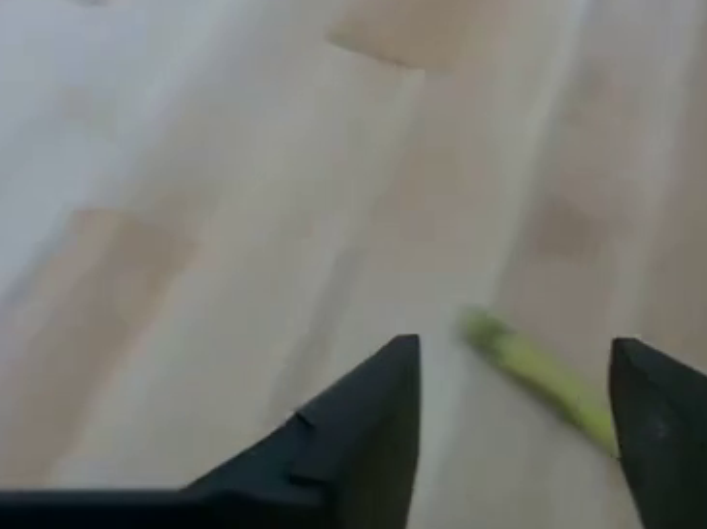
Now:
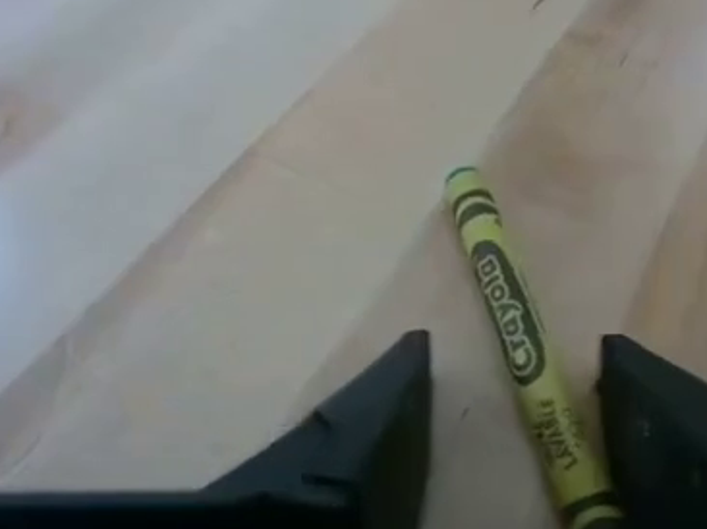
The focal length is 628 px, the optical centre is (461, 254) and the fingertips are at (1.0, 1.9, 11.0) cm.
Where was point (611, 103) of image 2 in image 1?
[594, 170]
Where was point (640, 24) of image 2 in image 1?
[601, 100]
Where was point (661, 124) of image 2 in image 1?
[631, 184]
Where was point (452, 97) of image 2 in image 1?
[484, 182]
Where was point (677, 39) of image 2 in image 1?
[628, 111]
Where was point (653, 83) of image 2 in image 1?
[620, 150]
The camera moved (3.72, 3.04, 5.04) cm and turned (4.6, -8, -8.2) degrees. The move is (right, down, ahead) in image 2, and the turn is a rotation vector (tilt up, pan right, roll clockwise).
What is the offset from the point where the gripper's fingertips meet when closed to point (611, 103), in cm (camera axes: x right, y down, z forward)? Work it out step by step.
In image 1: (594, 170)
Lens distortion: small
Corrected for the turn = (594, 170) rotated by (-4.6, 8, 8.2) degrees = (695, 245)
Disparity in y = 245 - 103 = 142 px
Pixels from centre = 245 - 254 = -9 px
Depth = (focal length × move down - pixels from centre × move ahead) / disparity = (628 × 3.04 - (-9) × 5.04) / 142 = (1909.12 - (-45.36)) / 142 = 1954.48 / 142 = 13.8 cm
Right of the camera = (x - centre x) × depth / focal length = (611 - 461) × 13.8 / 628 = 3.3 cm
Down from the camera = (y - centre y) × depth / focal length = (103 - 254) × 13.8 / 628 = -3.3 cm
Offset = (right, down, depth) - fingertips = (3.3, -3.3, 13.8) - (1.0, 1.9, 11.0) = (2.3, -5.2, 2.8) cm
Would the fingertips close on that exact spot? no
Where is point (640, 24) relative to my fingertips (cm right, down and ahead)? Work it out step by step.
In image 1: (601, 100)
Lens distortion: small
Corrected for the turn = (601, 100) rotated by (-4.6, 8, 8.2) degrees = (711, 175)
Disparity in y = 175 - 24 = 151 px
Pixels from centre = 175 - 254 = -79 px
Depth = (focal length × move down - pixels from centre × move ahead) / disparity = (628 × 3.04 - (-79) × 5.04) / 151 = (1909.12 - (-398.16)) / 151 = 2307.28 / 151 = 15.3 cm
Right of the camera = (x - centre x) × depth / focal length = (640 - 461) × 15.3 / 628 = 4.4 cm
Down from the camera = (y - centre y) × depth / focal length = (24 - 254) × 15.3 / 628 = -5.6 cm
Offset = (right, down, depth) - fingertips = (4.4, -5.6, 15.3) - (1.0, 1.9, 11.0) = (3.4, -7.5, 4.3) cm
Would the fingertips close on that exact spot? no
